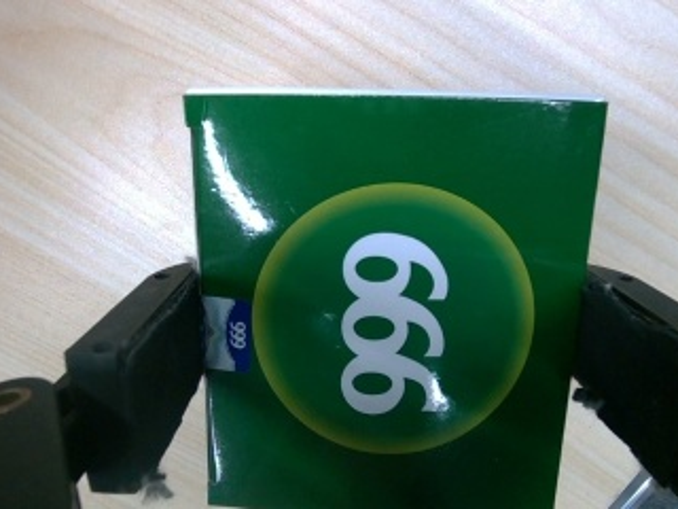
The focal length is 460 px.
the surface at [62, 54] camera depth (cm) ... 15
deeper of the surface at [183, 465] and the surface at [32, 26] ... surface at [183, 465]
line length the surface at [382, 414] to the surface at [20, 43] (cm) ... 16
farther object (the surface at [416, 251] | the surface at [20, 43]) ... surface at [20, 43]
closest to lens, the surface at [657, 151] or the surface at [382, 414] ... surface at [382, 414]
the surface at [183, 465] / the surface at [62, 54] distance (cm) ... 16
